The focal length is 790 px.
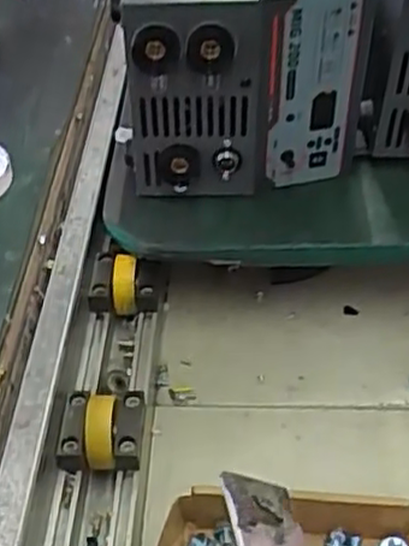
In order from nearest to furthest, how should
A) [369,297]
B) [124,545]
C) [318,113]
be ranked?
1. [124,545]
2. [318,113]
3. [369,297]

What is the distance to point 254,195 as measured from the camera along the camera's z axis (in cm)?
62.7

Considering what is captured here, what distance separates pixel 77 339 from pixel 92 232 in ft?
0.306

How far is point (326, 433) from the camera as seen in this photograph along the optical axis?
0.560m

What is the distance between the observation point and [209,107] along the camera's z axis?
1.913 ft

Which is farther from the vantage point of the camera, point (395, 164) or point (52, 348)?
point (395, 164)

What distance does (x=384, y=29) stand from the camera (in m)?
0.577

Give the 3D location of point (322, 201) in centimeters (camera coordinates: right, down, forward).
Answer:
(9.1, -5.5, 62.5)

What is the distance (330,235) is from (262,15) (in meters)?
0.158

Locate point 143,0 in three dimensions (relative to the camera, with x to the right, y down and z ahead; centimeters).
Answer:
(-4.0, -17.9, 52.6)

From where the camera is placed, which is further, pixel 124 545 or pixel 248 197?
pixel 248 197

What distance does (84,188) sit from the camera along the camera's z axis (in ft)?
2.097

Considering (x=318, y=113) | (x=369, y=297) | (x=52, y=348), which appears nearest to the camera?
(x=52, y=348)

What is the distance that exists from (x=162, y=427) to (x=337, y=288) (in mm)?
196

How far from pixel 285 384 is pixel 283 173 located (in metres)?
0.164

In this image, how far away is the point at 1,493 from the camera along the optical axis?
16.83 inches

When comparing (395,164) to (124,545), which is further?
(395,164)

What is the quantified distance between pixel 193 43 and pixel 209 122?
0.230 feet

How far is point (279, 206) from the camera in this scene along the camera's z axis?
0.629 metres

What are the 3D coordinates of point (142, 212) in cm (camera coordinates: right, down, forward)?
(-4.9, -4.8, 62.6)

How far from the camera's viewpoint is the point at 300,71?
0.574 m

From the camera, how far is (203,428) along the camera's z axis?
0.563m

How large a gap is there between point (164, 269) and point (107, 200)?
7.8cm
